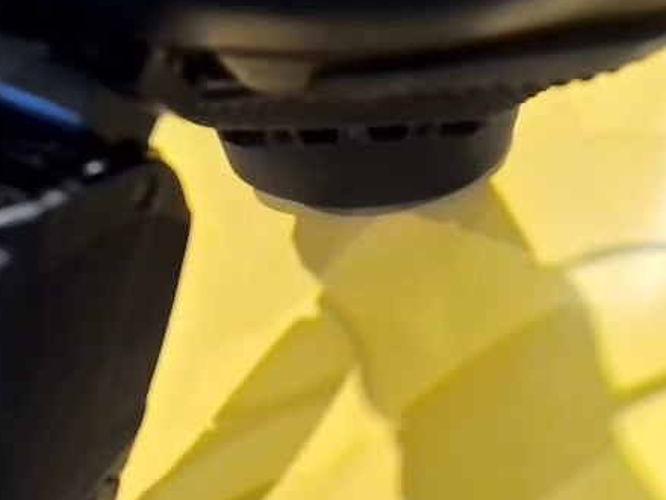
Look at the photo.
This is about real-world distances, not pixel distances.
Question: How far off is the point at (130, 331) from the point at (261, 234)? Roughly is fine.
Answer: Around 4 inches, point to point.

Question: How far off is the point at (444, 402) from the point at (433, 143)? Roughly is fine.
Answer: Around 3 inches, point to point.

Question: How far off is the point at (404, 156) from the point at (176, 102)? Roughly is fine.
Answer: Around 2 inches, point to point.

